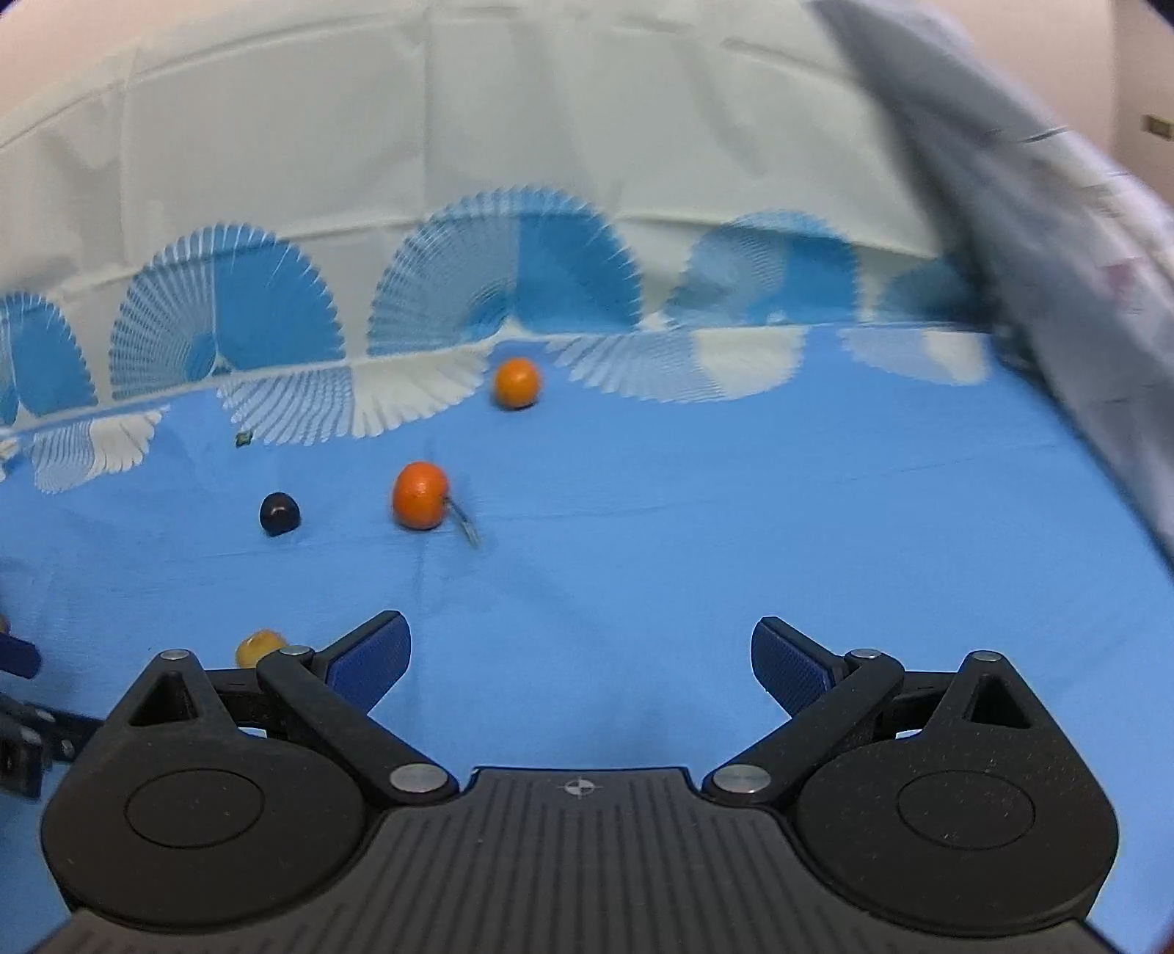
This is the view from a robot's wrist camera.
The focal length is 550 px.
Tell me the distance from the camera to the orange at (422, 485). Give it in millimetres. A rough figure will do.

303 millimeters.

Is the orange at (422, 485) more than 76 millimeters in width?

No.

